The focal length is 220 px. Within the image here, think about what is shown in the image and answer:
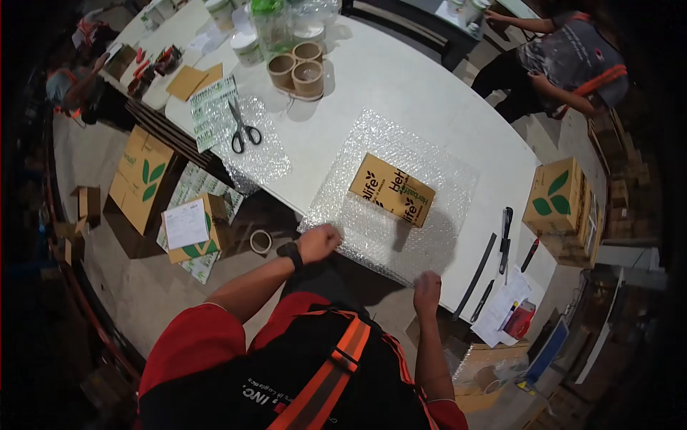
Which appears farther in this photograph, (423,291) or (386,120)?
(386,120)

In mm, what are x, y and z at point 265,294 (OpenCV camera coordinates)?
(-144, 151, 396)

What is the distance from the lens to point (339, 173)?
599 mm

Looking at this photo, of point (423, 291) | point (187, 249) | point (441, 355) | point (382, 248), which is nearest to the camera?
point (441, 355)

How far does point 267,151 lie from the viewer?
59.5 centimetres

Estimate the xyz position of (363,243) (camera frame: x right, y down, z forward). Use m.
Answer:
(0.067, 0.070, 0.595)

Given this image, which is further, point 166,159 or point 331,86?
point 166,159

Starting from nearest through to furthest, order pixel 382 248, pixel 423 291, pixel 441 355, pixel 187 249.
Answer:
pixel 441 355, pixel 423 291, pixel 382 248, pixel 187 249

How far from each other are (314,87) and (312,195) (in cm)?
32.6

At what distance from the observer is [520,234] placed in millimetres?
643

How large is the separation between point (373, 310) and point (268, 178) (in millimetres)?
1068

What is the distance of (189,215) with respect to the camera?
2.177 feet

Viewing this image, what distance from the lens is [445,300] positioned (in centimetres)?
60.2

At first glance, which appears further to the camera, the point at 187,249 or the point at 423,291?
the point at 187,249

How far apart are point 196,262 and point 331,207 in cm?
67.5

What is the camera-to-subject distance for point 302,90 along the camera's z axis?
57.1 centimetres

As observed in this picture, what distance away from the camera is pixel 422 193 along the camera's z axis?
0.50 m

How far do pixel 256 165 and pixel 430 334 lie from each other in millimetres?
646

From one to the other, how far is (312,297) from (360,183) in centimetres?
28.9

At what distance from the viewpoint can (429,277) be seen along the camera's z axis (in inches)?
20.75

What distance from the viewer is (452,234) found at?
61.0 cm

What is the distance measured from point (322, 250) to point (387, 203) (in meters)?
0.18

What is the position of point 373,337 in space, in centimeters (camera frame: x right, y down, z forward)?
(6.2, 21.3, 34.8)
